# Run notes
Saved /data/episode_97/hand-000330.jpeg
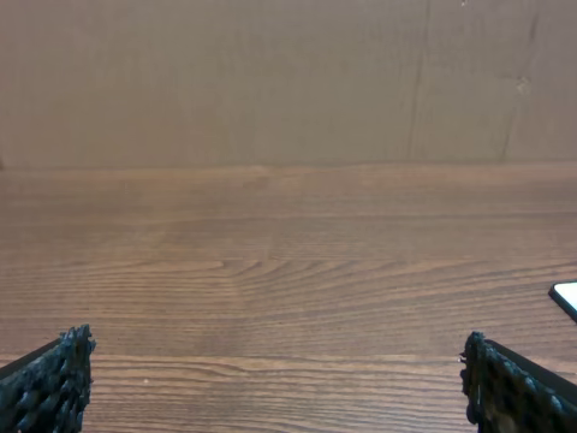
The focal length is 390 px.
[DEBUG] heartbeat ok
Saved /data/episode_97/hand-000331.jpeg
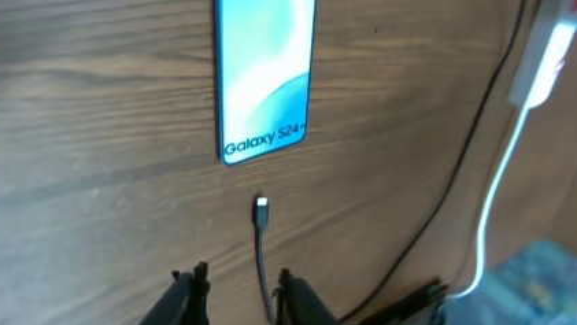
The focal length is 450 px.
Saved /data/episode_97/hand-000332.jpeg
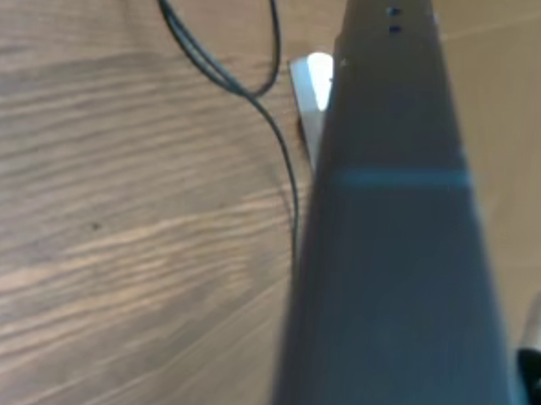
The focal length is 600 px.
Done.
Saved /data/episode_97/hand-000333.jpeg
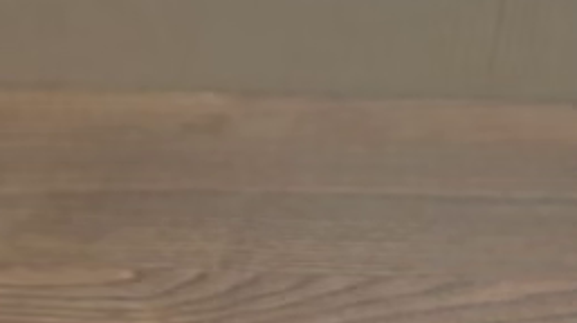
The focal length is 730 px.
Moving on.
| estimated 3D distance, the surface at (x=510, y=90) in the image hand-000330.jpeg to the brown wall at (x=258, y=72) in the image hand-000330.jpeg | 36.3 cm |
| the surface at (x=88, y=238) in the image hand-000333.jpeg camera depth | 42.9 cm |
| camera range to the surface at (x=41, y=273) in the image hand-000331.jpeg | 26.6 cm |
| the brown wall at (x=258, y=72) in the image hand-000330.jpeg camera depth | 56.1 cm |
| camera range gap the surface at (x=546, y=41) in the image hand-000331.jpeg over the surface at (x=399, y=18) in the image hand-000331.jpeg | 14.3 cm |
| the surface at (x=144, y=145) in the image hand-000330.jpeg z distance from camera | 61.6 cm |
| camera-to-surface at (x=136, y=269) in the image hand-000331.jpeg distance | 31.3 cm |
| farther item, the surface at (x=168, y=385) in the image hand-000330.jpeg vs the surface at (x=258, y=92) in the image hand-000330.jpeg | the surface at (x=258, y=92) in the image hand-000330.jpeg |
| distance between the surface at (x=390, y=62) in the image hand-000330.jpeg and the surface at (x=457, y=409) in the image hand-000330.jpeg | 45.2 cm |
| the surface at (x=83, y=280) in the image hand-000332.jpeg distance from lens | 38.0 cm |
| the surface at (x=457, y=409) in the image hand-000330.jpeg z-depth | 25.9 cm |
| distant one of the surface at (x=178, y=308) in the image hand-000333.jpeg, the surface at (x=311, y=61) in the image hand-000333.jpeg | the surface at (x=311, y=61) in the image hand-000333.jpeg |
